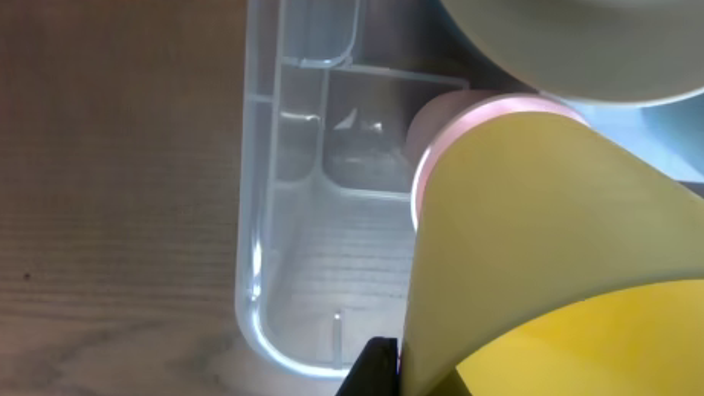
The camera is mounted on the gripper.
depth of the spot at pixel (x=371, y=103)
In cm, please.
26.5

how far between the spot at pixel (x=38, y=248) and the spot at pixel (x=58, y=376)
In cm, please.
8.6

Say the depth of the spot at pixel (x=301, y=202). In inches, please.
11.2

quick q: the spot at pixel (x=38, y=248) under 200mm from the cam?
No

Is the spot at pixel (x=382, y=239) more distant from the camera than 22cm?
Yes

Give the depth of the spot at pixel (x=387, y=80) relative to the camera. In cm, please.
26.1

